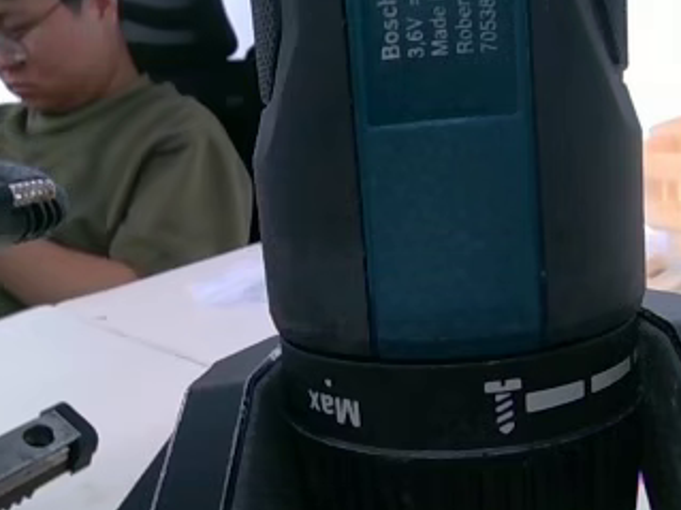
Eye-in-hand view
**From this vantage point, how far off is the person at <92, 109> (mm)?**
Around 1047 mm.

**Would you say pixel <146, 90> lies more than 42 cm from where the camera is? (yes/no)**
yes

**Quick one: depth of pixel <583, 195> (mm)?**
Somewhere near 70 mm.

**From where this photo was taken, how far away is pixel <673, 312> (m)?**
0.079 m, roughly.

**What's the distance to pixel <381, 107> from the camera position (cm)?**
Estimated at 7.0 cm.

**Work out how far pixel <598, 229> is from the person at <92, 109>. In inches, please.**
roughly 41.1 in

